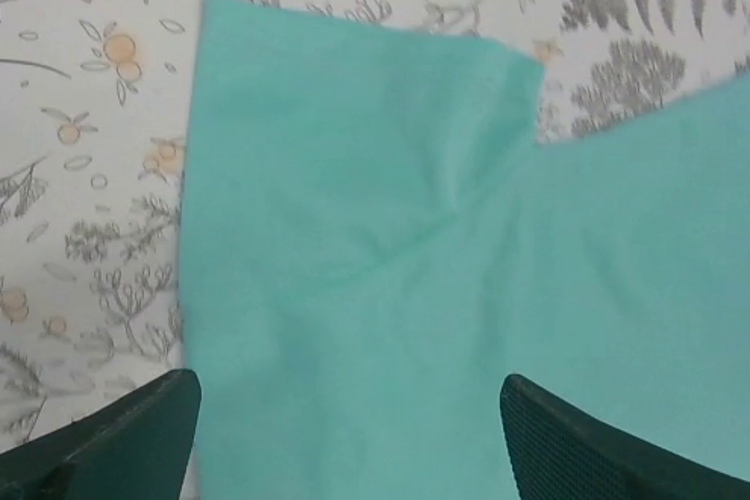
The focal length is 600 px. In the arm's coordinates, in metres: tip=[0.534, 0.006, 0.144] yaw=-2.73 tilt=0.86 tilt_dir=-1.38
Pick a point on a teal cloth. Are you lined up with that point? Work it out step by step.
Teal cloth: at (390, 253)
Spot straight below the gripper: (279, 341)
Offset right in the image ≈ 0.052 m
Offset up in the image ≈ 0.041 m
Image right, in the arm's axes = (cos(yaw), sin(yaw)) = (cos(-2.73), sin(-2.73)) = (-0.916, -0.400)
Image up, in the arm's axes = (-sin(yaw), cos(yaw)) = (0.400, -0.916)
Move = offset right * image right + offset up * image up = 0.052 * (-0.916, -0.400) + 0.041 * (0.400, -0.916) = (-0.031, -0.058) m
Target = tip + move = (0.534, 0.006) + (-0.031, -0.058) = (0.503, -0.052) m
Length of the move = sqrt((-0.031)^2 + (-0.058)^2) = 0.066 m
Lined up (within 0.02 m)? 0.066 >= 0.02, so no
